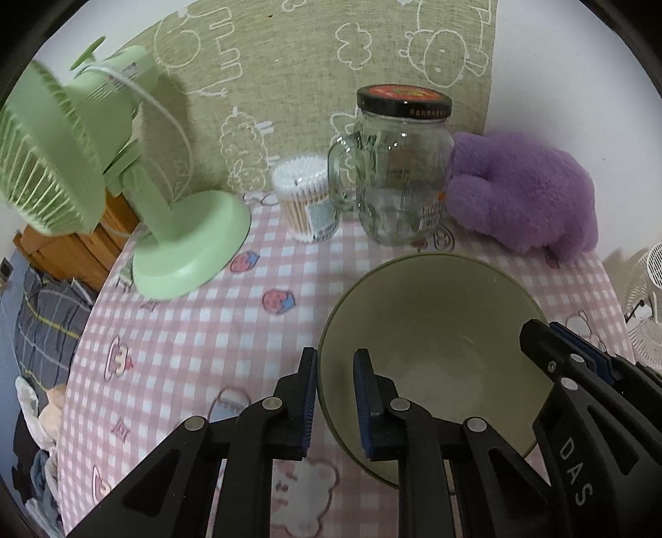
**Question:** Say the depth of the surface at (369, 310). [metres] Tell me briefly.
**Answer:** Looking through the camera, the surface at (369, 310) is about 0.138m away.

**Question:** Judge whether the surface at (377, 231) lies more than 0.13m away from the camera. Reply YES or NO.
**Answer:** YES.

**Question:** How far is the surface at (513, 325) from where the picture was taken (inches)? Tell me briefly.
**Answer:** Seen from the camera, the surface at (513, 325) lies at a depth of 4.7in.

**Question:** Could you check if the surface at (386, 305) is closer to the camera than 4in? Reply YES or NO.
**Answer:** NO.

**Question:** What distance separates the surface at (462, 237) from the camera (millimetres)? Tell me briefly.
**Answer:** From where the picture was taken, the surface at (462, 237) is about 238mm away.

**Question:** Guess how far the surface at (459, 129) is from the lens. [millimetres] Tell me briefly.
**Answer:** The z-distance from the camera to the surface at (459, 129) is 217mm.

